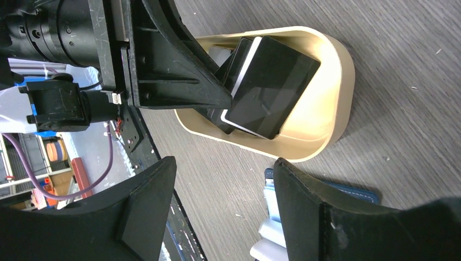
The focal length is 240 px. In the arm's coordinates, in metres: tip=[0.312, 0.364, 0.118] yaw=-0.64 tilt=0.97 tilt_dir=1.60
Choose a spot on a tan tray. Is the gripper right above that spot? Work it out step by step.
Tan tray: pixel (316, 123)
Going straight down, the gripper lands at: (290, 140)
Offset right in the picture ≈ 0.020 m
Offset up in the picture ≈ 0.016 m
Picture right, in the arm's axes = (cos(yaw), sin(yaw)) = (cos(-0.64), sin(-0.64)) = (0.802, -0.597)
Picture up, in the arm's axes = (-sin(yaw), cos(yaw)) = (0.597, 0.802)
Move = offset right × picture right + offset up × picture up = 0.020 × (0.802, -0.597) + 0.016 × (0.597, 0.802) = (0.026, 0.001) m
Goal = tip + move = (0.312, 0.364) + (0.026, 0.001) = (0.338, 0.365) m
Distance to move = √(0.026² + 0.001²) = 0.026 m
Lined up (within 0.02 m)? 0.026 ≥ 0.02, so no
